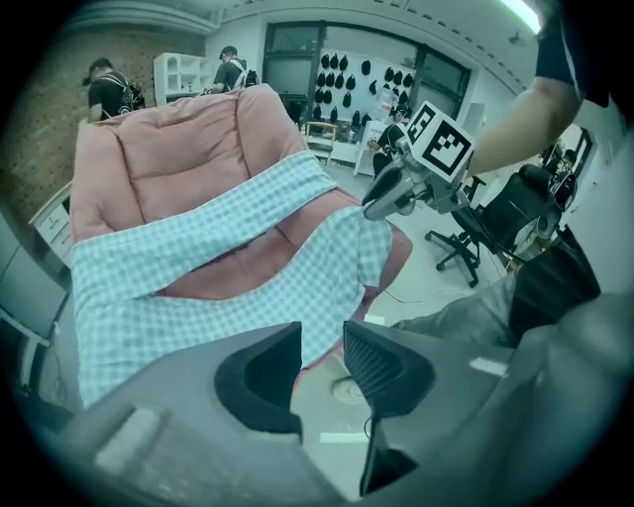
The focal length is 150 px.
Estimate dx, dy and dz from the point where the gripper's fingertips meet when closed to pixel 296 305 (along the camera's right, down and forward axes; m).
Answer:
(-0.064, 0.079, 0.213)

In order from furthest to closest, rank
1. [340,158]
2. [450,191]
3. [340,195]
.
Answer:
1. [340,158]
2. [340,195]
3. [450,191]

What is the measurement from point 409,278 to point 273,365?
3.699 ft

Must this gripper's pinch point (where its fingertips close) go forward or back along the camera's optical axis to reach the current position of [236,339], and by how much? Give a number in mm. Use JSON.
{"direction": "back", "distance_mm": 38}

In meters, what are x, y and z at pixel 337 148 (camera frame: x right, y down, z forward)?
(0.276, -1.741, 2.335)

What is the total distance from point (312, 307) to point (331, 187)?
284 millimetres

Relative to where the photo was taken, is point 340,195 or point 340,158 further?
point 340,158

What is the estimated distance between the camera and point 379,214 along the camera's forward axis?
0.788ft

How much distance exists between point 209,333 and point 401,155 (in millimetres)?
461

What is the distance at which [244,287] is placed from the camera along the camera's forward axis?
364mm

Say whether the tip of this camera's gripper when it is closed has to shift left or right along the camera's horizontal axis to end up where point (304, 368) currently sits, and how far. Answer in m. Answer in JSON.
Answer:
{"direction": "left", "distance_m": 0.042}

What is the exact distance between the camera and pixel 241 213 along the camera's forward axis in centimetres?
31.1

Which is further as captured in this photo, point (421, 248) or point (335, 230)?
point (421, 248)

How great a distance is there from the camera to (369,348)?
0.078 m

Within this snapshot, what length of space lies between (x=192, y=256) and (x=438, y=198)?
44.2cm

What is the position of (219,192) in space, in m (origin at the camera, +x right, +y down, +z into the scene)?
(-0.308, -0.165, 0.385)

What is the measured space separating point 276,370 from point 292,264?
274 millimetres

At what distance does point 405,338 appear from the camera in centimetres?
7.1

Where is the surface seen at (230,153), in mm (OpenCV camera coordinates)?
(-284, -291, 379)

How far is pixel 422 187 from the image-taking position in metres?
0.188

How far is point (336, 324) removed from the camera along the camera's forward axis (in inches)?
11.52

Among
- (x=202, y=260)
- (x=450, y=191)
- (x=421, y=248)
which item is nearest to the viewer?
(x=450, y=191)

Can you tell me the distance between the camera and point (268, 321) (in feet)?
0.992

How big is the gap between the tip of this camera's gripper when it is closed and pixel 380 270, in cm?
18.5

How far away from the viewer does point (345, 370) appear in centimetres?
56.2

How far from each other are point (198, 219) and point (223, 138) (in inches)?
11.24

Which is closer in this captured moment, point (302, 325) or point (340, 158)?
point (302, 325)
